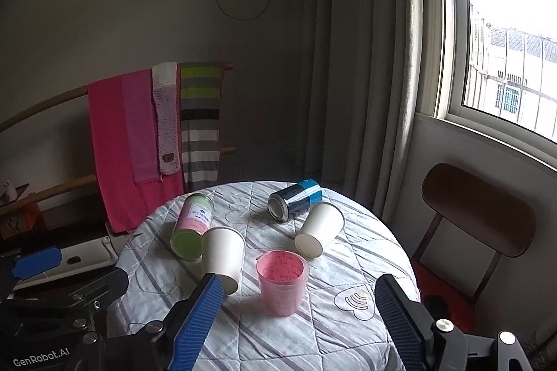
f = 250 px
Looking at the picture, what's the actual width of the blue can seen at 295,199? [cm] 6.4 cm.
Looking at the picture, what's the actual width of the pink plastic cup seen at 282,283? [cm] 6.0 cm.
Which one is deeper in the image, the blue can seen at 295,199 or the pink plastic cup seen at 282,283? The blue can.
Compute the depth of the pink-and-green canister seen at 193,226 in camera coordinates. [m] 0.379 m.
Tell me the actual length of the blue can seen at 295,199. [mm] 127 mm.
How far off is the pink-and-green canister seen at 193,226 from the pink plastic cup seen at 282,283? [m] 0.193 m.
